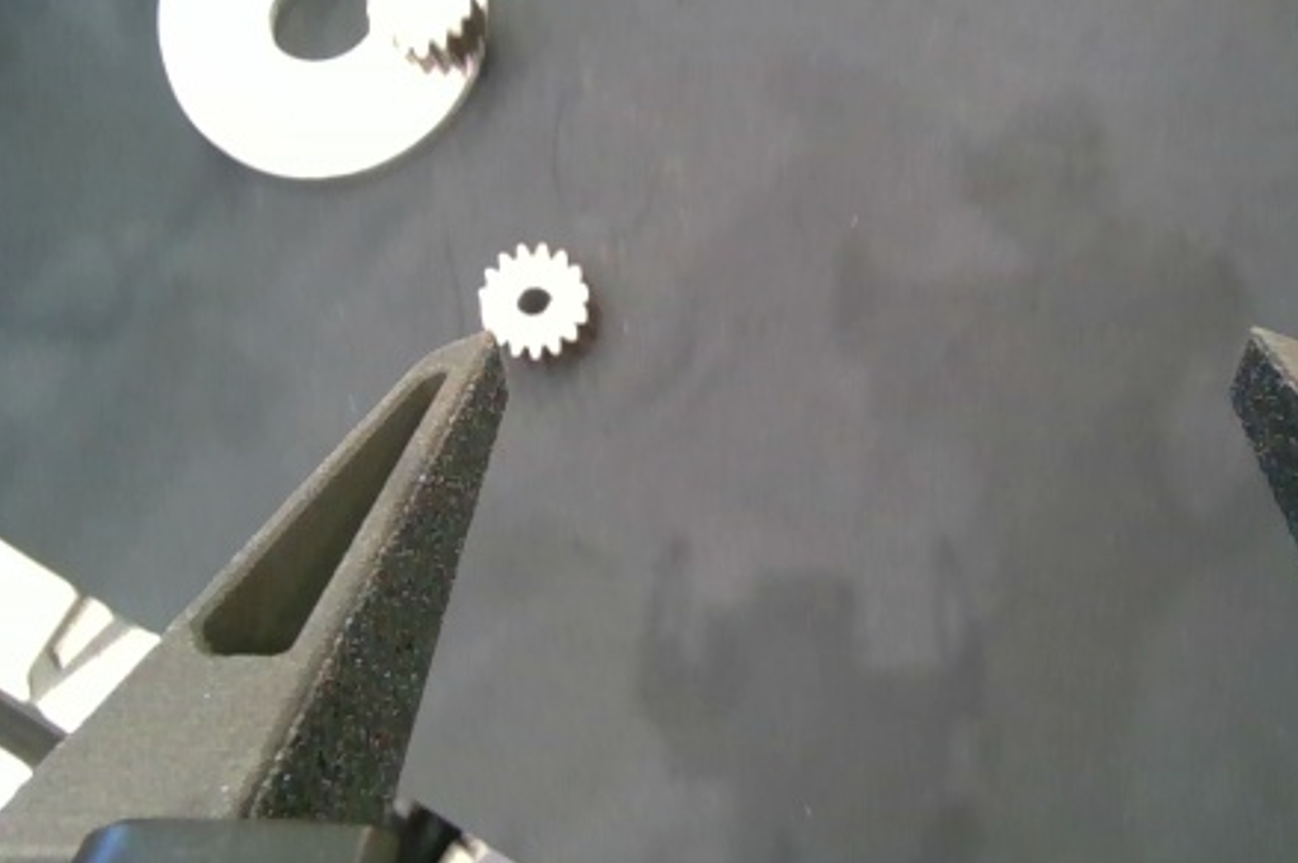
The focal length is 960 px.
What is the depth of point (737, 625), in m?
0.377
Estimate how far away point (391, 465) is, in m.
0.101
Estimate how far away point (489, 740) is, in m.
0.373
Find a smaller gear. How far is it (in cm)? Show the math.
Position in the image: (536, 297)
Opposite edges: (497, 263), (574, 340)
Span in the image = √((574 − 497)² + (340 − 263)²) = 109 px
Real span ≈ 4.4 cm
Distance = focal length × real span ÷ span in the image = 960 × 4.4 ÷ 109 = 38.8 cm
